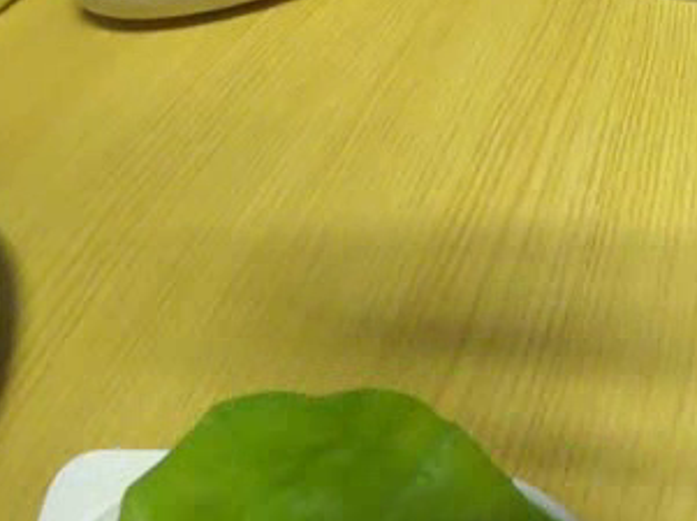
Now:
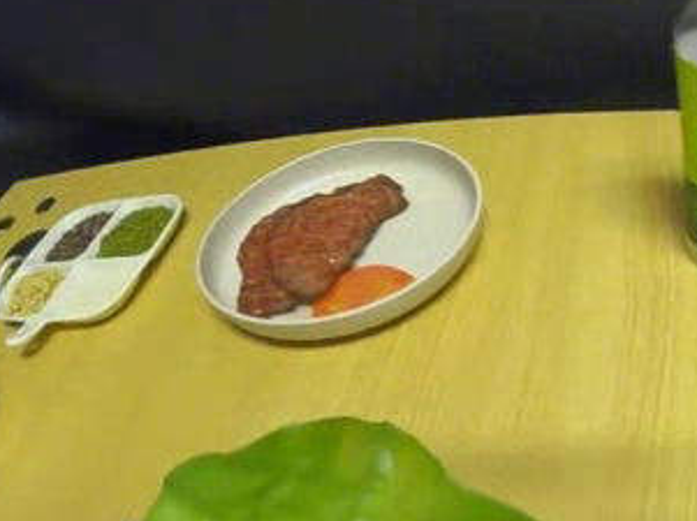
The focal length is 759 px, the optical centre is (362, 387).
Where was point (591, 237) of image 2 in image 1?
out of view
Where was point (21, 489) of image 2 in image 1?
out of view
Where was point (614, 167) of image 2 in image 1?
out of view
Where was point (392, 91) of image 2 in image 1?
out of view
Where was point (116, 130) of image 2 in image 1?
out of view
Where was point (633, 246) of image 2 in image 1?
out of view
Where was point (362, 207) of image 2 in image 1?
out of view
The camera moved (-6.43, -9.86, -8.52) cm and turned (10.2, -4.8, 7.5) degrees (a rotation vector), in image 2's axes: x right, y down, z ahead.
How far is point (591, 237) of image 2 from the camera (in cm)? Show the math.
In image 1: out of view, so can't triangulate
Depth by eye ~ 45.0 cm
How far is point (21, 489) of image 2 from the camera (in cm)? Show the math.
In image 1: out of view, so can't triangulate
Depth by eye ~ 45.3 cm
